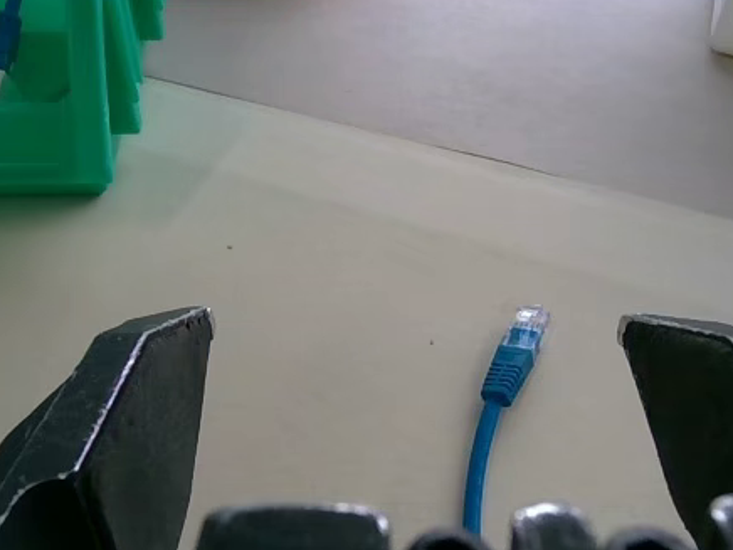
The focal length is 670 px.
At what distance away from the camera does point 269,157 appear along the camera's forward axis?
0.880 feet

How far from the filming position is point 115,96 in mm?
267

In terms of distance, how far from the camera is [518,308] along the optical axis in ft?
0.703

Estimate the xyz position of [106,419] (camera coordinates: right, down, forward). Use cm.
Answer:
(-2.5, 1.4, 6.3)

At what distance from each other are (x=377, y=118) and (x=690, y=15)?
0.210 m

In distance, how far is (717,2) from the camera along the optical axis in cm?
35.7

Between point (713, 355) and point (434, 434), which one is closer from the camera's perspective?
point (713, 355)

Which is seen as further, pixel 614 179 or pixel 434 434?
pixel 614 179

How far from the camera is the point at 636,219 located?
24.9cm

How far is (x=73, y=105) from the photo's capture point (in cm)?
24.5

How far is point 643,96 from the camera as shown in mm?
314

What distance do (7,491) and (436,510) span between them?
0.414 feet

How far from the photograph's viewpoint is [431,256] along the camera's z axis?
9.13 inches

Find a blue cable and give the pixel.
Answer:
(9, 19)

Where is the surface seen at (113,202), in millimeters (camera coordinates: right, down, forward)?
(-93, -26, 247)

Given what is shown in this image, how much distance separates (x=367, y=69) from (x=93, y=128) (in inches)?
5.12

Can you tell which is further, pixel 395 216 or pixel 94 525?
pixel 395 216

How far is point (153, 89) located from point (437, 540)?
27.5 centimetres
